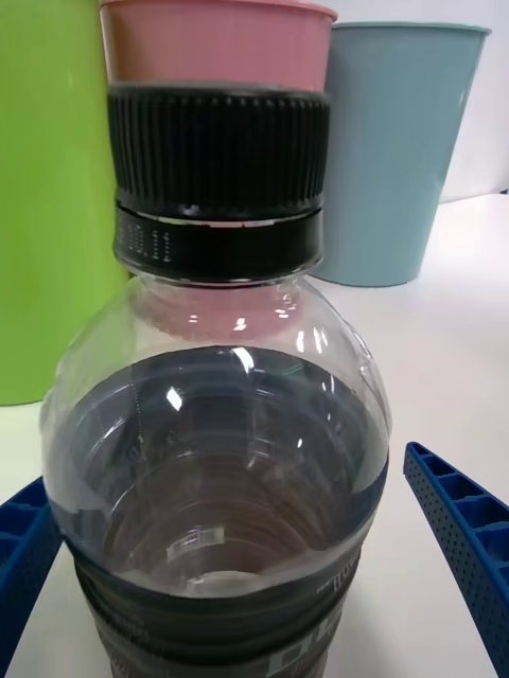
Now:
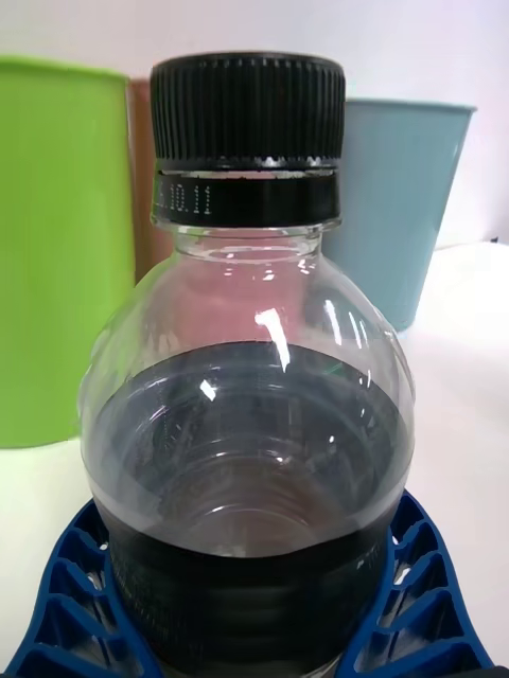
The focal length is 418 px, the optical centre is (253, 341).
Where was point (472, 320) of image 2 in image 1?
[480, 271]
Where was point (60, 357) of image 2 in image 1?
[47, 309]
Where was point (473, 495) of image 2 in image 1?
[479, 442]
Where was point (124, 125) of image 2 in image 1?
[100, 53]
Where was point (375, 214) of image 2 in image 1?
[378, 156]
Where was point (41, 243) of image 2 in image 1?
[16, 184]
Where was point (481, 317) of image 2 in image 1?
[491, 268]
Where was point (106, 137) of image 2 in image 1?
[79, 64]
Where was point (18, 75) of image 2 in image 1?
out of view
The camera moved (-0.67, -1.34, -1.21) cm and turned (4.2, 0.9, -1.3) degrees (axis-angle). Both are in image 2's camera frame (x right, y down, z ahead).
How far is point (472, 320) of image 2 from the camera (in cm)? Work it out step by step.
In image 1: (480, 271)
Lens distortion: small
With the camera's turn undone = (480, 271) rotated by (-4.2, -0.9, 1.3) degrees = (471, 308)
Parallax in y = 308 - 320 = -12 px
Pixels from centre = 308 - 341 = -33 px
Depth = (focal length · move down - pixels from centre · move ahead) / parallax = (418 · (-1.34) - (-33) · (-1.21)) / (-12) = (-560.12 - 39.93) / (-12) = -600.05 / (-12) = 50.0 cm
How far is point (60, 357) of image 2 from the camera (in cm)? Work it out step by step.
In image 1: (47, 309)
Lens distortion: small
With the camera's turn undone = (47, 309) rotated by (-4.2, -0.9, 1.3) degrees = (40, 335)
Parallax in y = 335 - 357 = -22 px
Pixels from centre = 335 - 341 = -6 px
Depth = (focal length · move down - pixels from centre · move ahead) / parallax = (418 · (-1.34) - (-6) · (-1.21)) / (-22) = (-560.12 - 7.26) / (-22) = -567.38 / (-22) = 25.8 cm
